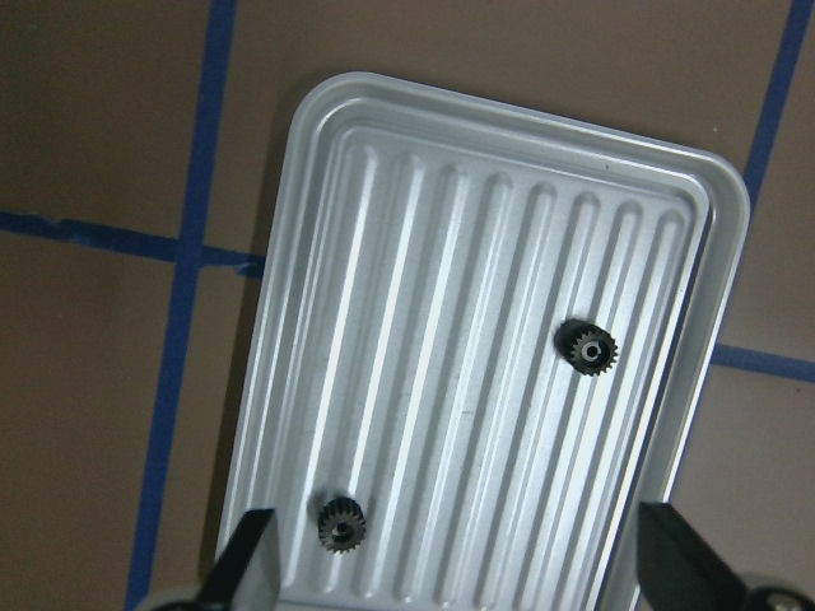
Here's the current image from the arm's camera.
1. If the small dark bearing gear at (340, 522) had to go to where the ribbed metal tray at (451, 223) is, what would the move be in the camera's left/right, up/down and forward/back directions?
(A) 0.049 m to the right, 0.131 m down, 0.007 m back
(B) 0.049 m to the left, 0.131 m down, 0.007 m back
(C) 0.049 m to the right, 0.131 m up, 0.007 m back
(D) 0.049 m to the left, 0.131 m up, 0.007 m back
(C) 0.049 m to the right, 0.131 m up, 0.007 m back
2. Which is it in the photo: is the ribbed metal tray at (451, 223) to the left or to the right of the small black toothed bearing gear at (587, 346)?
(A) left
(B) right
(A) left
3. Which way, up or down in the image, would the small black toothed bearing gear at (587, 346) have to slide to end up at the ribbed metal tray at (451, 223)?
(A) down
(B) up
(B) up
